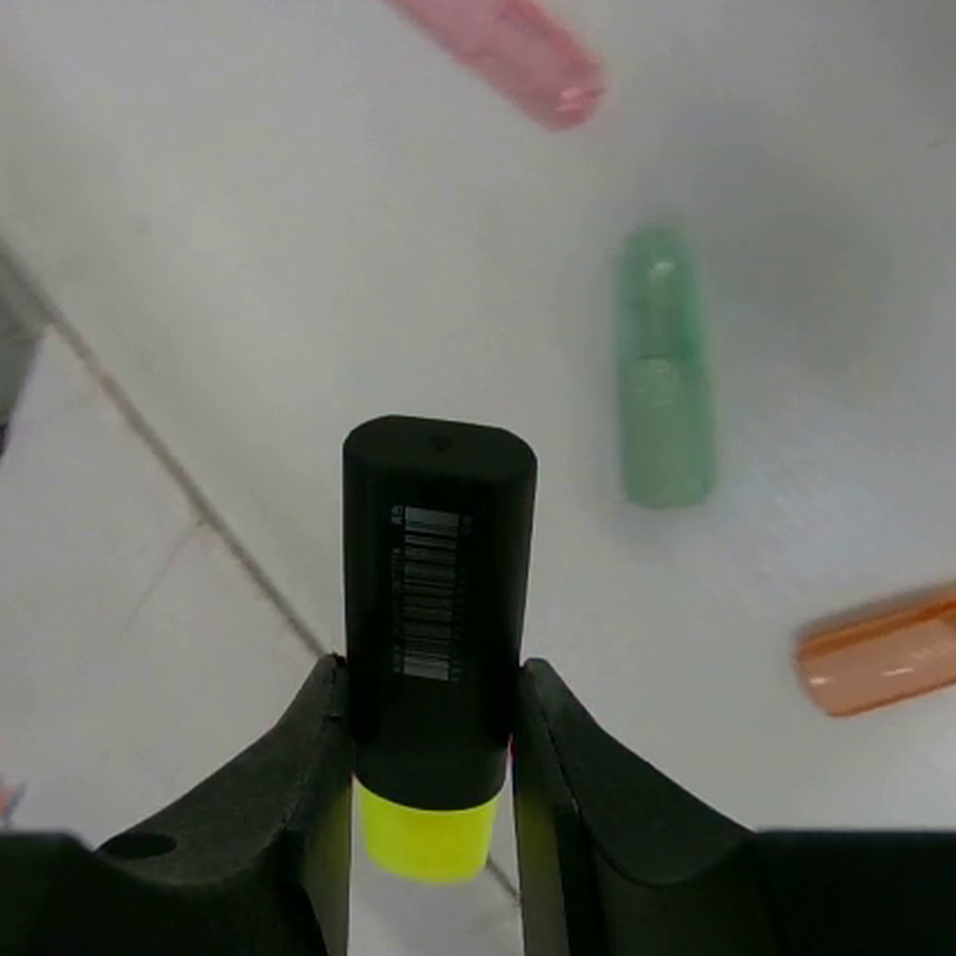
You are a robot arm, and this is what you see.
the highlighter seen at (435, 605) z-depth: 12 cm
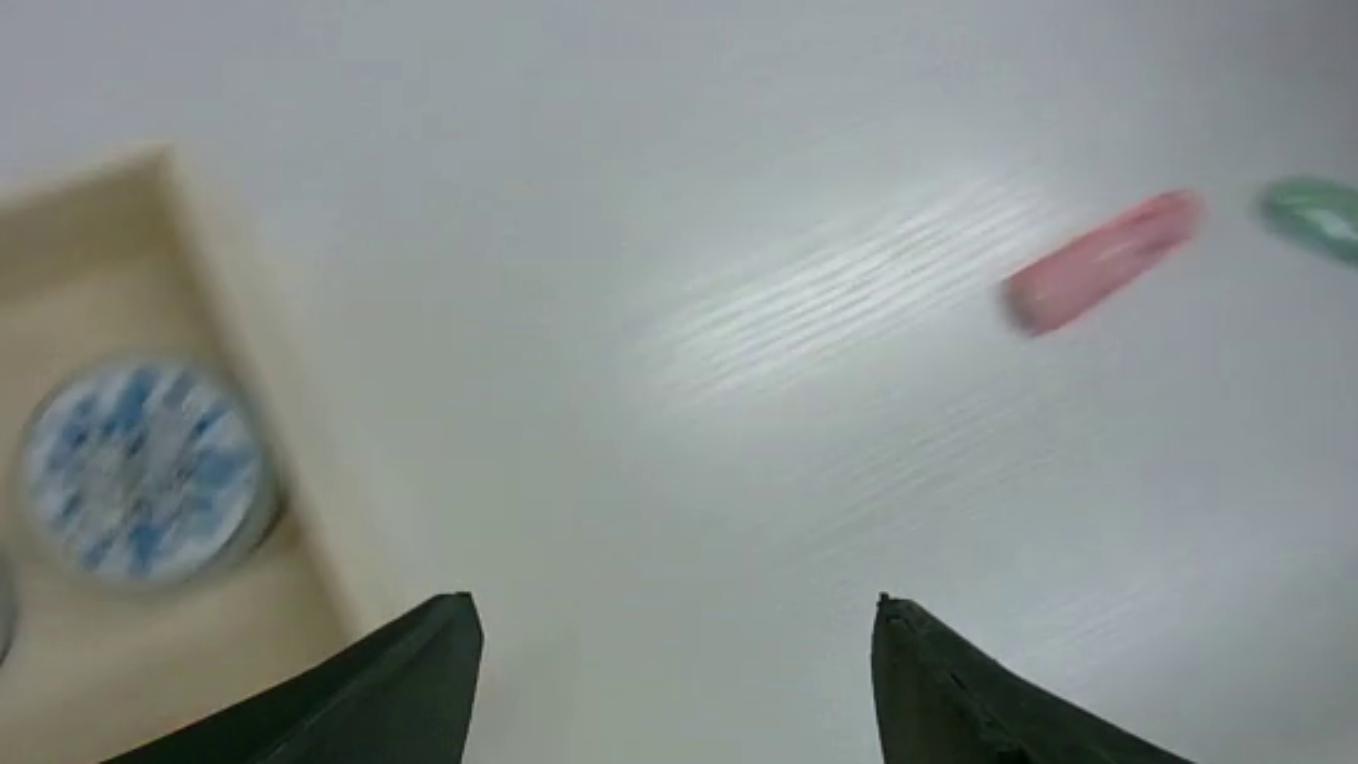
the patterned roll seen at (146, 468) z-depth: 26 cm
